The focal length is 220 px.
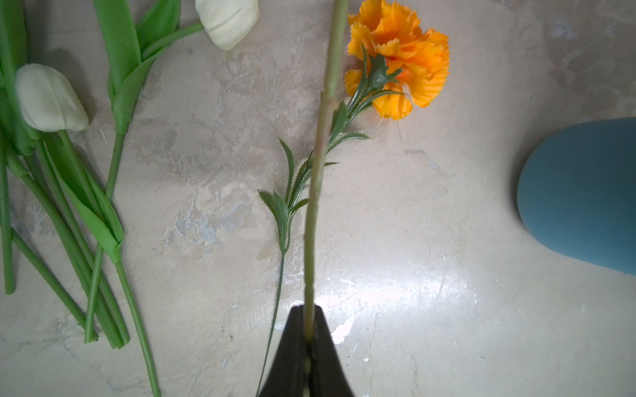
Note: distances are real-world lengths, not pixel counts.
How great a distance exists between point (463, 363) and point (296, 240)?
0.19 m

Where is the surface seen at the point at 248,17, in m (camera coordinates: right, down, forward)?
(-0.041, -0.117, 0.159)

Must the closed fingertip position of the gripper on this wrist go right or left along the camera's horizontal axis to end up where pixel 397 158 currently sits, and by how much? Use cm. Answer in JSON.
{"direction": "right", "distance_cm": 7.9}

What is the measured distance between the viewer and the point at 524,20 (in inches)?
6.98

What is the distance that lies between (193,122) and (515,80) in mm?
267

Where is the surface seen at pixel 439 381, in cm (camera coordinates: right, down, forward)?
(12.5, 16.6, 20.7)

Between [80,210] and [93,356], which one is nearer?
[80,210]

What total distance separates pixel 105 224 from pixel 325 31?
232mm

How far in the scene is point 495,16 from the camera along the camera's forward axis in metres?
0.18

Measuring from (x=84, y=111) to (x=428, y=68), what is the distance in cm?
25.6

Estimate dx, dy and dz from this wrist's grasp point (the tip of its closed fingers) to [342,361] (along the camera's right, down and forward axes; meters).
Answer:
(0.035, 0.096, 0.111)

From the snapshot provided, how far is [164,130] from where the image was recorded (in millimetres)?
185

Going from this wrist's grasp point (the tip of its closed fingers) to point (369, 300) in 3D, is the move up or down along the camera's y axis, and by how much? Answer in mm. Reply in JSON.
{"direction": "down", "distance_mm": 40}

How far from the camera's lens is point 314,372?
6.3 centimetres

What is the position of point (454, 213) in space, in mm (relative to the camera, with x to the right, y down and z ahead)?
(129, 17, 192)

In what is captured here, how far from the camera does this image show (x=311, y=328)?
7.8cm

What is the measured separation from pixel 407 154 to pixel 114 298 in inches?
11.18

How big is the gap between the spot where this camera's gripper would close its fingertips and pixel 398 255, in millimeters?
131

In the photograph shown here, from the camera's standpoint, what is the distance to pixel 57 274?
0.649ft

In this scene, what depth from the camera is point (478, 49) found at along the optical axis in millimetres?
179

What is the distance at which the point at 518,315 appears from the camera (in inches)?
7.90

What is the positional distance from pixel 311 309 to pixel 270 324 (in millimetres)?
137

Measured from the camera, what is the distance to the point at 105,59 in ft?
0.59

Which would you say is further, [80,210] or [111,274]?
[111,274]
